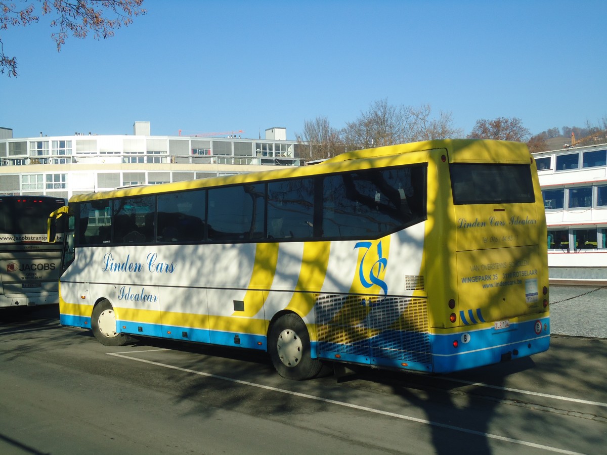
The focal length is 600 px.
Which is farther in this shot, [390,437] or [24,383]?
[24,383]

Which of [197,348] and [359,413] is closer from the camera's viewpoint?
[359,413]

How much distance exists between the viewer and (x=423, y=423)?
7.09m

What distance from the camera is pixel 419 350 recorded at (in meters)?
7.71

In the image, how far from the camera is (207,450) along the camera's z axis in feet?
20.5

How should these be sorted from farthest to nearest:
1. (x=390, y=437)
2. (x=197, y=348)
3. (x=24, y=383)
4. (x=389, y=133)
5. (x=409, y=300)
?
(x=389, y=133) > (x=197, y=348) > (x=24, y=383) > (x=409, y=300) > (x=390, y=437)

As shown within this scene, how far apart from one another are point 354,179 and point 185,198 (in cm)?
407

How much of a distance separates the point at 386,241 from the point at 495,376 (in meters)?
3.24

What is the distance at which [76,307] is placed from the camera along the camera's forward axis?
1392 cm

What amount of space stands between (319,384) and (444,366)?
246cm

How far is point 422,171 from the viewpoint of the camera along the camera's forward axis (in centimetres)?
784

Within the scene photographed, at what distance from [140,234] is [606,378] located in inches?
348

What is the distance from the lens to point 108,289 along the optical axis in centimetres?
1309

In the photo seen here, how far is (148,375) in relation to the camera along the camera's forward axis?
1009cm

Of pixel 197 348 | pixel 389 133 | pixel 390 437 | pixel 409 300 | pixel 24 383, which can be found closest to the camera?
pixel 390 437

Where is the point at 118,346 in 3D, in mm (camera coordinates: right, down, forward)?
(-4124, 2639, 13352)

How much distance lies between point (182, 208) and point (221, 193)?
1.12 meters

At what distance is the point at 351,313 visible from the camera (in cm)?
858

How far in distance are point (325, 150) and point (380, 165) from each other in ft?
166

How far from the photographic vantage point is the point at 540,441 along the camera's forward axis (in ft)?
21.0

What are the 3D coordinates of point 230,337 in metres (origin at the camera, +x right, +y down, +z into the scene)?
(-1.28, 1.94, 10.61)

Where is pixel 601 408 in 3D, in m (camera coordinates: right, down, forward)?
(3.79, 2.30, 7.65)

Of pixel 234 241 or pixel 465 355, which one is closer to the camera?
pixel 465 355
